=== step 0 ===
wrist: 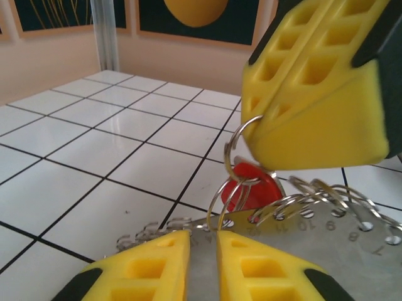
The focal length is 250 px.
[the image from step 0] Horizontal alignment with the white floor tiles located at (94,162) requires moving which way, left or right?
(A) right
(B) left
B
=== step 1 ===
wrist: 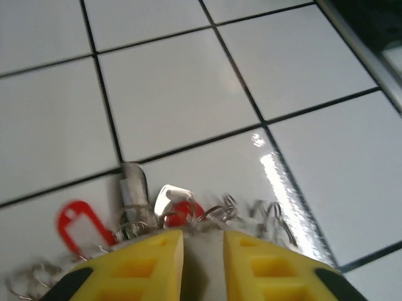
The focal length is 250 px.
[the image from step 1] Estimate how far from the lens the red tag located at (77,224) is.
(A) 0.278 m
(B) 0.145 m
B
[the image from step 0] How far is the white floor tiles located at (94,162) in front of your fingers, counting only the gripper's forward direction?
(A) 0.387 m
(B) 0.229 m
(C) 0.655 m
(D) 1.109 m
B
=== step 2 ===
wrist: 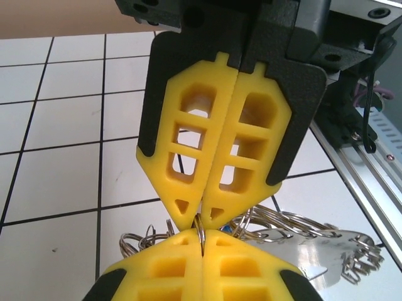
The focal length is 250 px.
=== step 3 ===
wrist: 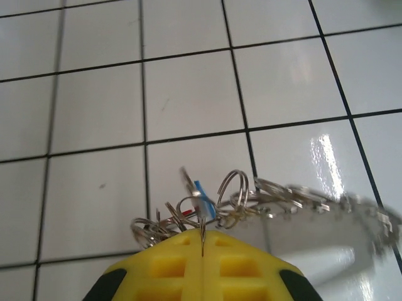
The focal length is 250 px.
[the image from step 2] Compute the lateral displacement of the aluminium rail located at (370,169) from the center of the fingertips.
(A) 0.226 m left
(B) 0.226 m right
B
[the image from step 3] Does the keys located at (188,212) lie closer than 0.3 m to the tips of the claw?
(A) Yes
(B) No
A
